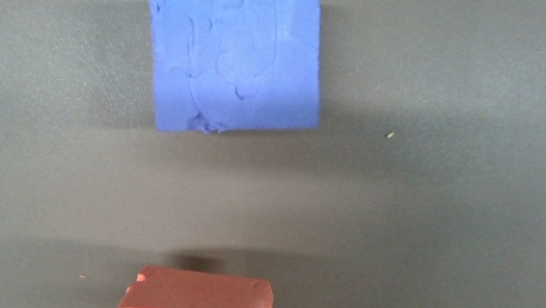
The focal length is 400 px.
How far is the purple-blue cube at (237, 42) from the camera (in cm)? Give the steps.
Actual size ~ 5.9 cm
Edge pixels: (154, 46), (319, 40)
Size in the image = sqrt((319 - 154)**2 + (46 - 40)**2) = 165 px
Depth = focal length * actual size / size in the image = 400 * 5.9 / 165 = 14.3 cm
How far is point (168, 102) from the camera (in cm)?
14.8
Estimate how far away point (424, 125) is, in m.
0.207
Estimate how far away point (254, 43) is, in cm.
14.3
